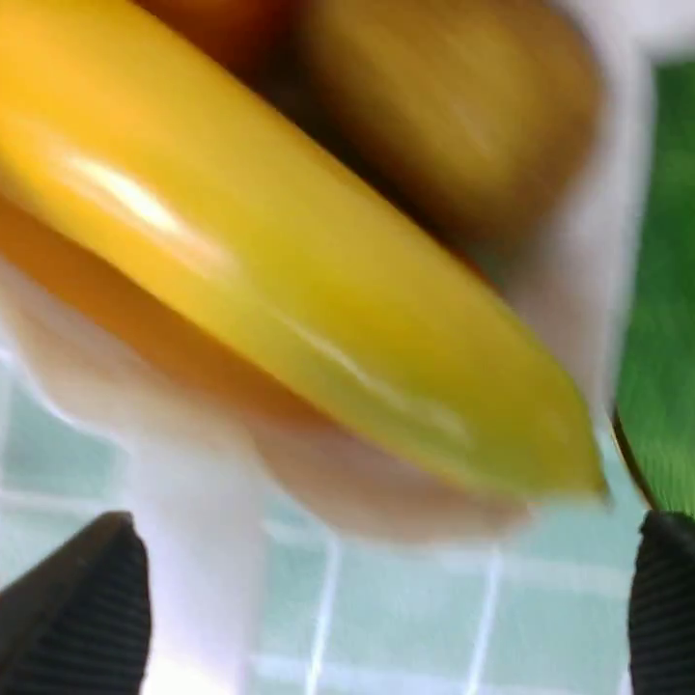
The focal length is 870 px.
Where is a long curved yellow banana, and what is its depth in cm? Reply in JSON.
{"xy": [57, 93], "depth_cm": 12.6}
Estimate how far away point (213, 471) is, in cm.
24.2
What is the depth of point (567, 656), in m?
0.263
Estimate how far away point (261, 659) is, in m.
0.252
